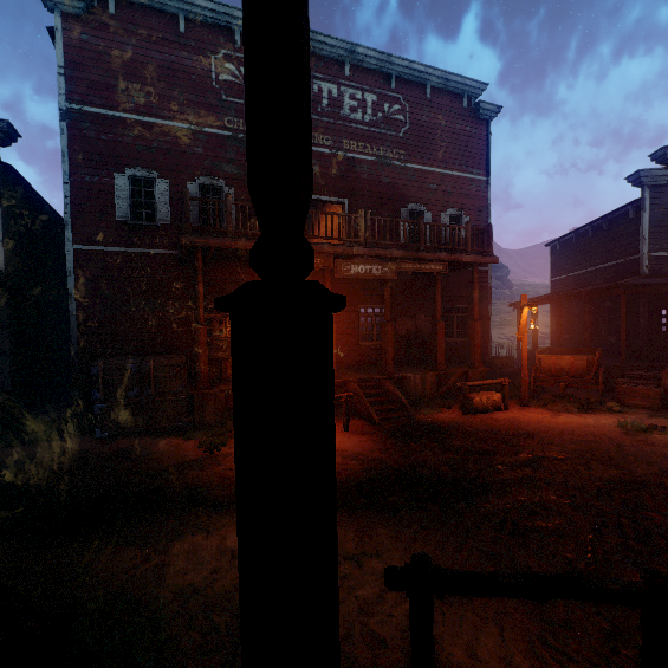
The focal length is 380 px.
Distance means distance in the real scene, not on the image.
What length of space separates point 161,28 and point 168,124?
9.41ft

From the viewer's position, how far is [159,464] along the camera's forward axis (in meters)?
7.18

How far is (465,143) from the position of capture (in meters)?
16.6

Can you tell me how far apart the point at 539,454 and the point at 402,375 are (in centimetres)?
515

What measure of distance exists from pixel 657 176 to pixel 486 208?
236 inches

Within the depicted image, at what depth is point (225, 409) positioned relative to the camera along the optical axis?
10.1 m

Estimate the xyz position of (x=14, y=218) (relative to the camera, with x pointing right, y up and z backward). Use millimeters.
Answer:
(-9393, 3400, -11262)

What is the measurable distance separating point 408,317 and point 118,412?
1075cm

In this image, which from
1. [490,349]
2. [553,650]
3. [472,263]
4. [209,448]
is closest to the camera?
[553,650]

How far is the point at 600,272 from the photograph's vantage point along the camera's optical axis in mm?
17375

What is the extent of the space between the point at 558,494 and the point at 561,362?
21.6ft

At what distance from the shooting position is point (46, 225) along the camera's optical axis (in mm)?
14135

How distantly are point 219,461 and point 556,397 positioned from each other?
1099cm

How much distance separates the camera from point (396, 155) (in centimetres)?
1526

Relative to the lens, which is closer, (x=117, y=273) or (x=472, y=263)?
(x=117, y=273)

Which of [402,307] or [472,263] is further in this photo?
[402,307]

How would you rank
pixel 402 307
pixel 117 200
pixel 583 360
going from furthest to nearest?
1. pixel 402 307
2. pixel 117 200
3. pixel 583 360

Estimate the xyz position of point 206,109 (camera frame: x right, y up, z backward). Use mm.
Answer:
(-4134, 7262, -12449)

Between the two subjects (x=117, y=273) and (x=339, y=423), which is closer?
(x=339, y=423)

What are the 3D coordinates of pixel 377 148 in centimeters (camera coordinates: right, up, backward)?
(171, 722, -1491)

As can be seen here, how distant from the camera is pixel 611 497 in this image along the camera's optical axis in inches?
213

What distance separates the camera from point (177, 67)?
12.1 metres

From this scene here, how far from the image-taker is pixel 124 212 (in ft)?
37.7
